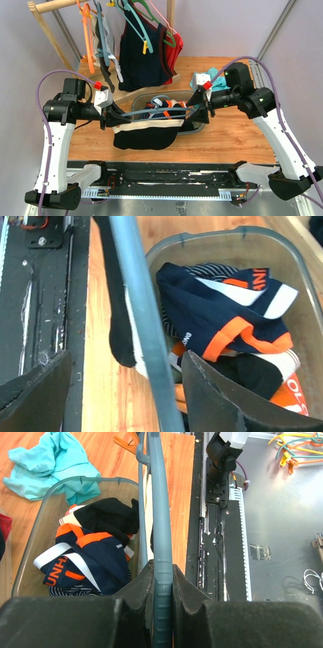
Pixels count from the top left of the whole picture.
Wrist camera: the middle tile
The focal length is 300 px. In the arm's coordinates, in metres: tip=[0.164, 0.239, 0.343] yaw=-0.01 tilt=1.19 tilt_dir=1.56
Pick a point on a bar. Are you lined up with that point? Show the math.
Bar: pixel (132, 273)
Where the gripper would land if lowered vertically: (135, 400)
Gap right in the image ≈ 0.004 m
Gap up in the image ≈ 0.037 m
Image right, in the arm's axes = (cos(yaw), sin(yaw)) = (cos(-0.01), sin(-0.01)) = (1.000, -0.010)
Image up, in the arm's axes = (-sin(yaw), cos(yaw)) = (0.010, 1.000)
Move = gap right × image right + gap up × image up = 0.004 × (1.000, -0.010) + 0.037 × (0.010, 1.000) = (0.004, 0.037) m
New position = tip + move = (0.164, 0.239) + (0.004, 0.037) = (0.168, 0.276) m
Length of the move = √(0.004² + 0.037²) = 0.037 m
Lined up (within 0.02 m)? 0.037 ≥ 0.02, so no
